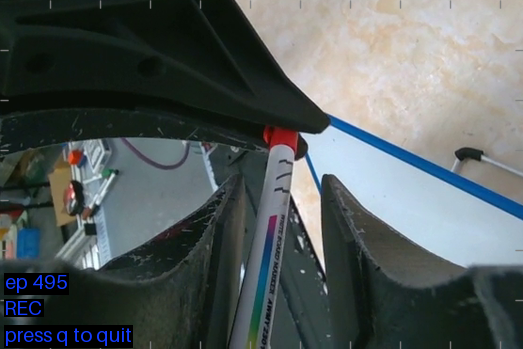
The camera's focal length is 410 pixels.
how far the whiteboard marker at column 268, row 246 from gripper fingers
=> 0.03 meters
